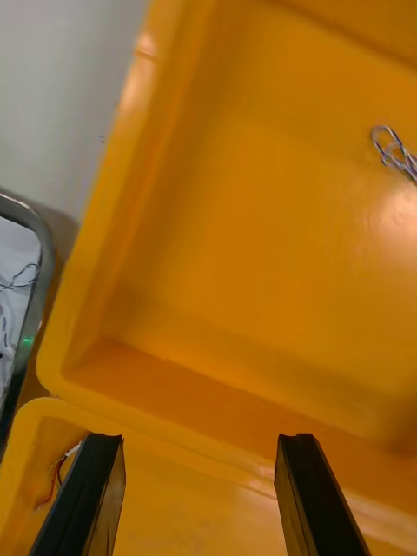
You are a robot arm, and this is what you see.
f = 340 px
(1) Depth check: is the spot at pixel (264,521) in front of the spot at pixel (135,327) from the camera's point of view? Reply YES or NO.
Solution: NO
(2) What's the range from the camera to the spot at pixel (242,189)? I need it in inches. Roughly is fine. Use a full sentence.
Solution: The spot at pixel (242,189) lies at roughly 10 inches from the camera.
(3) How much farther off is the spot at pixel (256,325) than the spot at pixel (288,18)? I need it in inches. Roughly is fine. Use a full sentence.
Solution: The difference in camera distance, the spot at pixel (256,325) minus the spot at pixel (288,18), is 2 inches.
